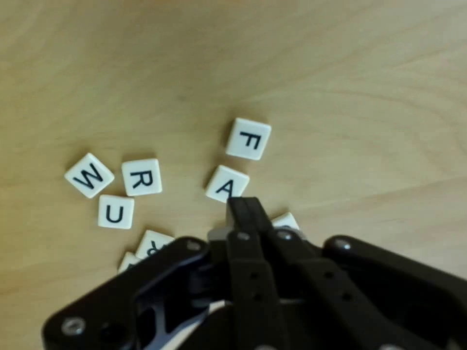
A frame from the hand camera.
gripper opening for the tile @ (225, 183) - 1.9 centimetres
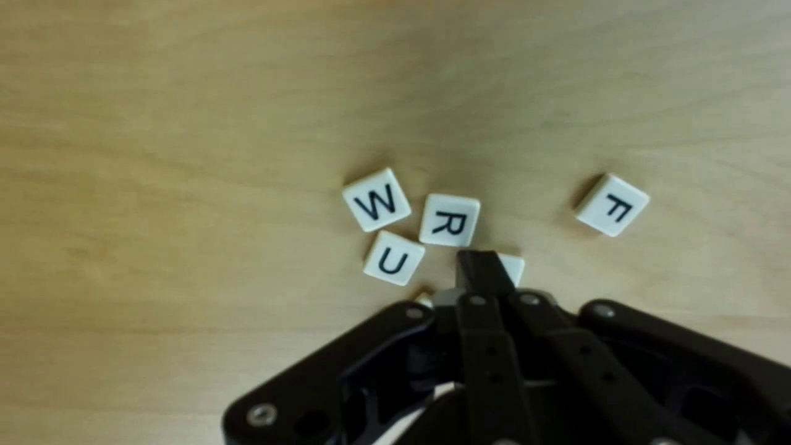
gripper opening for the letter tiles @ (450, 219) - 1.9 centimetres
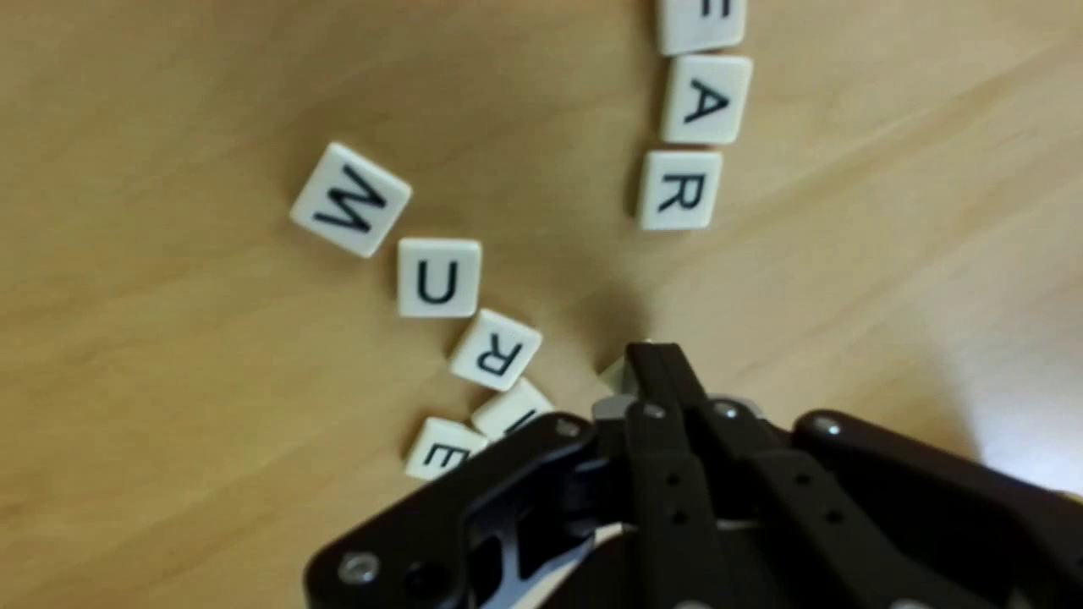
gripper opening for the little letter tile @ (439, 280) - 1.8 centimetres
